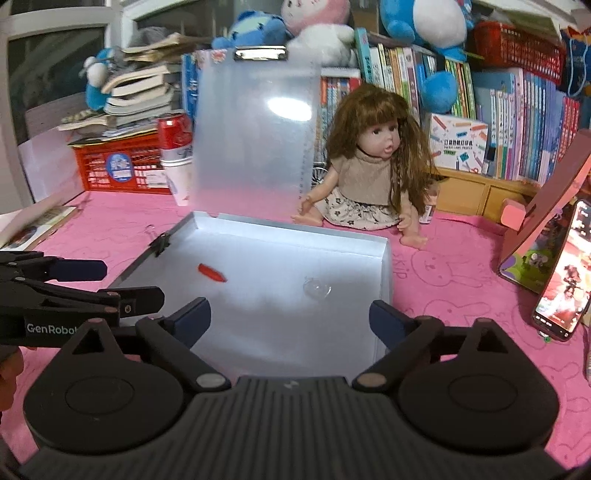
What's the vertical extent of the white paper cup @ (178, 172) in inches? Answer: 3.5
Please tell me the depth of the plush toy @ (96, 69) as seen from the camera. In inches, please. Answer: 17.8
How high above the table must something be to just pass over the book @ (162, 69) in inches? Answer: 11.1
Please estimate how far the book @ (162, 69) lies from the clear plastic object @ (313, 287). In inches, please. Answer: 19.2
